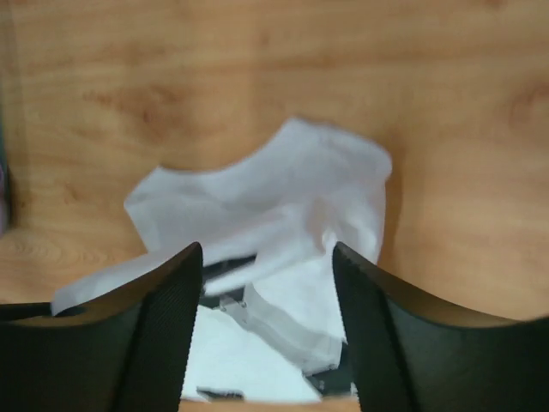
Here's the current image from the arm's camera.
How far from the camera would you say the spot at (327, 179) is?
0.261 m
Looking at this photo, what's the depth of the spot at (414, 167)?
0.238 m
The spot at (263, 207) and the spot at (454, 248): which one is nearer to the camera?
The spot at (454, 248)
What distance is the spot at (53, 154) from the camera at?
0.402 m
Order the spot at (81, 148) and the spot at (538, 144) by distance to the camera: which is closest?
The spot at (538, 144)
